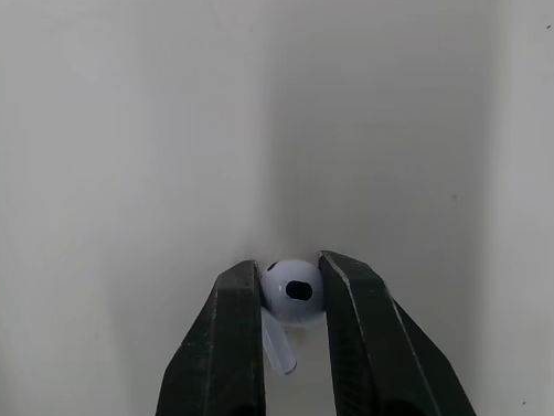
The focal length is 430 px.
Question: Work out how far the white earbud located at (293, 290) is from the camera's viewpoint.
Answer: 3.6 inches

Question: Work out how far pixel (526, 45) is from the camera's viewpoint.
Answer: 3.9 inches

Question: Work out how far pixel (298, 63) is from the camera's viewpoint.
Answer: 3.8 inches

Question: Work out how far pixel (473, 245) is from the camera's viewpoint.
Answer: 4.2 inches

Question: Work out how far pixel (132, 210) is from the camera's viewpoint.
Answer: 3.9 inches

